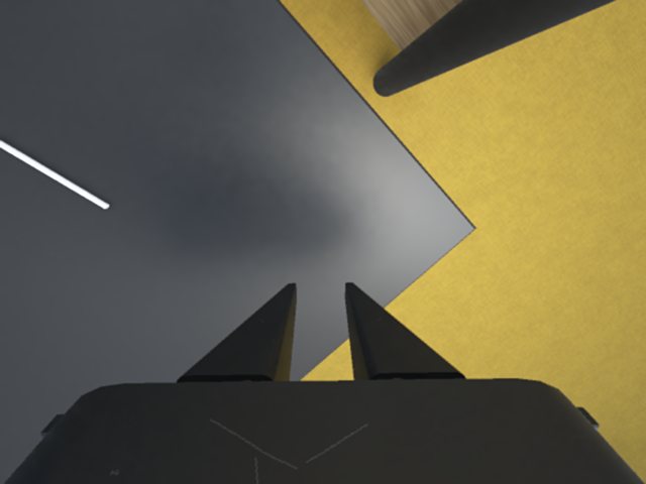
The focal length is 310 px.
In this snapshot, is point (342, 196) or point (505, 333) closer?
point (342, 196)

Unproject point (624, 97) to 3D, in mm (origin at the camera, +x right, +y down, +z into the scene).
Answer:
(1056, -508, 1099)

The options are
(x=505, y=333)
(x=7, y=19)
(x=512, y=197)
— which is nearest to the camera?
(x=7, y=19)

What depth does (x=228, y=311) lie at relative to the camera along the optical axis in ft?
0.807

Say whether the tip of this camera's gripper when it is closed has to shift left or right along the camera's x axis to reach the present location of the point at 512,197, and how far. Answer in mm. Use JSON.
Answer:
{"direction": "right", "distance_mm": 723}

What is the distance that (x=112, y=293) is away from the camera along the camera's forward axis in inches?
9.27

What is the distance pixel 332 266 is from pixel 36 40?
0.226m

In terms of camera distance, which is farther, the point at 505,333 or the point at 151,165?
the point at 505,333

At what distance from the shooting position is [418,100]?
1063 millimetres

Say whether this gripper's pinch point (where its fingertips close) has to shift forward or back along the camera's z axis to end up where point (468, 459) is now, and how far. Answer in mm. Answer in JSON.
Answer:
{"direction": "back", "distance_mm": 103}

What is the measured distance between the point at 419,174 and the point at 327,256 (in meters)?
0.088

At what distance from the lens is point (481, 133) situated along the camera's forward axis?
1.112 metres

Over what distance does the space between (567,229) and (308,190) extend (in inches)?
56.40

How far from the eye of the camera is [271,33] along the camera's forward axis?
0.186 meters

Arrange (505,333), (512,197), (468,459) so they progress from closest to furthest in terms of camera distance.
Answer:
(468,459) < (512,197) < (505,333)

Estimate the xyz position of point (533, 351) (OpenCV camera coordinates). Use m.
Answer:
(0.972, 0.506, 1.448)

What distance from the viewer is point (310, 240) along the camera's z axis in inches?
9.08

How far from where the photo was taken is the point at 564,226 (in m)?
1.249

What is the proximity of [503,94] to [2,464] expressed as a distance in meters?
1.395

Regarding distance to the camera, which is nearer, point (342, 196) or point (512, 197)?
point (342, 196)

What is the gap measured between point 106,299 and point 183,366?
8.0cm

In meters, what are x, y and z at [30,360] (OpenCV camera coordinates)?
(-0.233, 0.095, 0.250)

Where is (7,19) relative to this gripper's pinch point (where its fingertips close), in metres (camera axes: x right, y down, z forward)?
(-0.177, -0.149, 0.025)

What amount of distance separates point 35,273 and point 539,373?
187.4 cm

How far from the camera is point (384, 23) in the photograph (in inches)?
37.71

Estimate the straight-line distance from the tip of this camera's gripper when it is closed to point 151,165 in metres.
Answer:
0.145

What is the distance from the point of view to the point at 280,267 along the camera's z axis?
23.6cm
